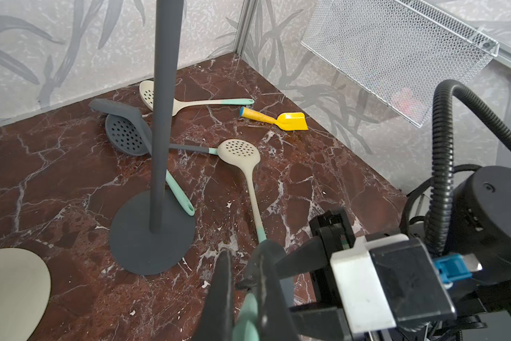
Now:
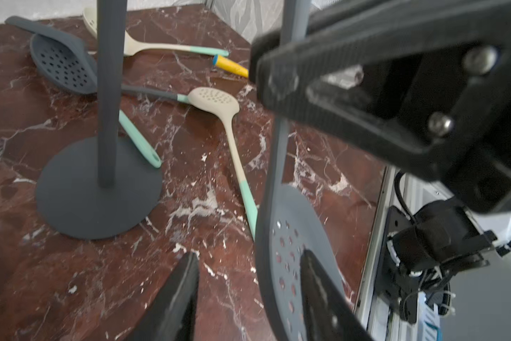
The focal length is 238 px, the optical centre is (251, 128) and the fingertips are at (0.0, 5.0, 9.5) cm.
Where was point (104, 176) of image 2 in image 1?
[154, 223]
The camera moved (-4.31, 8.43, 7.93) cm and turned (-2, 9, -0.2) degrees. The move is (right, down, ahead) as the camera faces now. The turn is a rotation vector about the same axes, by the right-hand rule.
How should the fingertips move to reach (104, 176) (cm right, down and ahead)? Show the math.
Match in image 1: (154, 223)
Lens distortion: small, but non-square pixels can throw off triangulation
Estimated depth ≈ 29.4 cm
Right of the camera ≈ -18.1 cm
Down from the camera ≈ 5.6 cm
Offset = (right, down, depth) − fingertips = (-18.1, 5.6, 29.4) − (0.0, 5.0, 9.5) = (-18.1, 0.6, 19.9) cm
If I closed now, would that point be between the fingertips? no
